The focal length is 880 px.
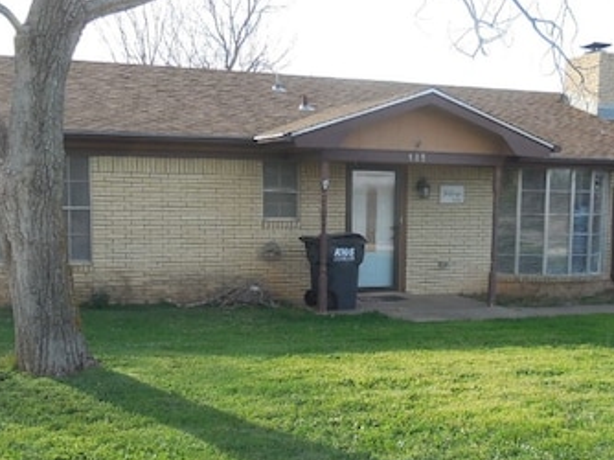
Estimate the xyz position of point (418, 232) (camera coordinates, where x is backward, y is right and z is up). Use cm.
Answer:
(-1523, 193, -5)

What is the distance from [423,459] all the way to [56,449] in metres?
2.31

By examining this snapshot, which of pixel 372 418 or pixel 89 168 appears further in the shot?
pixel 89 168

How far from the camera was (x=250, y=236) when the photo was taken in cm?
1419

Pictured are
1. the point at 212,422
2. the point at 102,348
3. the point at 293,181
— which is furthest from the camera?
the point at 293,181

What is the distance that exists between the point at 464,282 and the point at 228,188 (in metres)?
4.56

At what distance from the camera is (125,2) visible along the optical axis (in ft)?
27.5

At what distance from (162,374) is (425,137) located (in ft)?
22.7

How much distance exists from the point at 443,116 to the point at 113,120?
5.04m

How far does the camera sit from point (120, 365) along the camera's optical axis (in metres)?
8.37

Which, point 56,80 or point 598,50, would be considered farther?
point 598,50

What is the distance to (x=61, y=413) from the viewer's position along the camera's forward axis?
6.48 metres

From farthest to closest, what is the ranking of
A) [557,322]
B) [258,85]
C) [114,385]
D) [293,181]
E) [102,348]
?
[258,85]
[293,181]
[557,322]
[102,348]
[114,385]

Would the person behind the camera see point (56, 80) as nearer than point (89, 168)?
Yes

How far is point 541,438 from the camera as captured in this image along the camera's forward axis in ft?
19.0

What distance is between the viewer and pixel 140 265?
13.7 m

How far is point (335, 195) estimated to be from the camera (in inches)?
580

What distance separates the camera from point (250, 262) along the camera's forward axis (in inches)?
559

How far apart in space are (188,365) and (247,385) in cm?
115

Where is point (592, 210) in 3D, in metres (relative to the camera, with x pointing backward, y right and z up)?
(-16.15, 5.30, 0.36)

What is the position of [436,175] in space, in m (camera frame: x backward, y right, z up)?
(-15.38, 2.27, 0.94)

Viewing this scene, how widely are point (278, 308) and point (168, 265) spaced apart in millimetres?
1923

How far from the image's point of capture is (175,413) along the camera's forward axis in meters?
6.45
